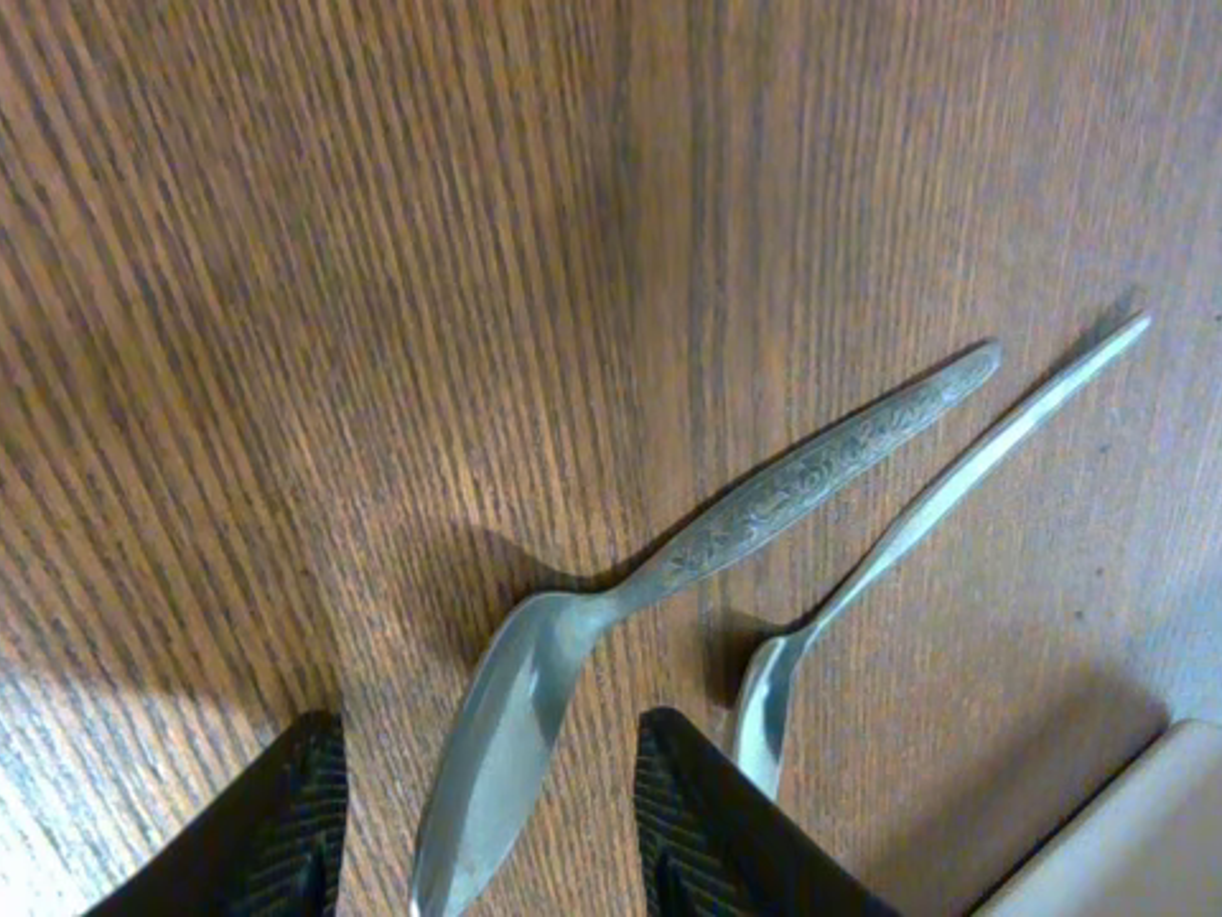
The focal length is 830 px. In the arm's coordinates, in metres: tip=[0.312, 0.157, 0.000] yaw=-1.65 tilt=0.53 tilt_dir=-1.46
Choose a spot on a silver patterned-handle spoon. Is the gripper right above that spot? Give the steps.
Silver patterned-handle spoon: at (749, 520)
Where the gripper would land: (441, 695)
Offset right in the image ~ 0.052 m
Offset up in the image ~ 0.013 m
Image right, in the arm's axes = (cos(yaw), sin(yaw)) = (cos(-1.65), sin(-1.65)) = (-0.079, -0.997)
Image up, in the arm's axes = (-sin(yaw), cos(yaw)) = (0.997, -0.079)
Move = offset right * image right + offset up * image up = 0.052 * (-0.079, -0.997) + 0.013 * (0.997, -0.079) = (0.009, -0.053) m
New position = tip + move = (0.312, 0.157) + (0.009, -0.053) = (0.321, 0.104) m
Distance to move = sqrt(0.009**2 + (-0.053)**2) = 0.054 m
Lined up (within 0.02 m)? 0.054 >= 0.02, so no
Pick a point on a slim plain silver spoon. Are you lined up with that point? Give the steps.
Slim plain silver spoon: at (943, 497)
Where the gripper would land: (441, 695)
Offset right in the image ~ 0.106 m
Offset up in the image ~ 0.005 m
Image right, in the arm's axes = (cos(yaw), sin(yaw)) = (cos(-1.65), sin(-1.65)) = (-0.079, -0.997)
Image up, in the arm's axes = (-sin(yaw), cos(yaw)) = (0.997, -0.079)
Move = offset right * image right + offset up * image up = 0.106 * (-0.079, -0.997) + 0.005 * (0.997, -0.079) = (-0.003, -0.106) m
New position = tip + move = (0.312, 0.157) + (-0.003, -0.106) = (0.309, 0.051) m
Distance to move = sqrt((-0.003)**2 + (-0.106)**2) = 0.106 m
Lined up (within 0.02 m)? 0.106 >= 0.02, so no
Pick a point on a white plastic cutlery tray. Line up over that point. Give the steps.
White plastic cutlery tray: at (1195, 816)
Where the gripper would land: (441, 695)
Offset right in the image ~ 0.233 m
Offset up in the image ~ -0.113 m
Image right, in the arm's axes = (cos(yaw), sin(yaw)) = (cos(-1.65), sin(-1.65)) = (-0.079, -0.997)
Image up, in the arm's axes = (-sin(yaw), cos(yaw)) = (0.997, -0.079)
Move = offset right * image right + offset up * image up = 0.233 * (-0.079, -0.997) + (-0.113) * (0.997, -0.079) = (-0.131, -0.223) m
New position = tip + move = (0.312, 0.157) + (-0.131, -0.223) = (0.181, -0.066) m
Distance to move = sqrt((-0.131)**2 + (-0.223)**2) = 0.259 m
Lined up before the move (within 0.02 m)? 0.259 >= 0.02, so no
